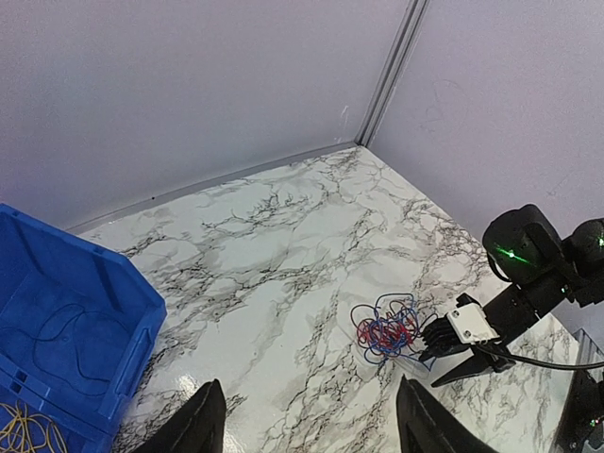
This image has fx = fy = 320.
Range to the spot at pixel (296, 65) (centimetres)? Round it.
50
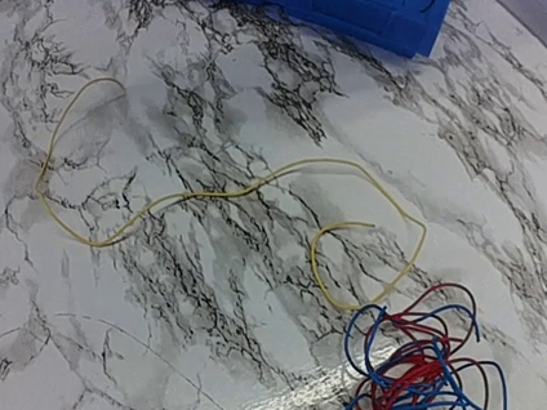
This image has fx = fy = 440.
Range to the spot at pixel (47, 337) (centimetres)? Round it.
24
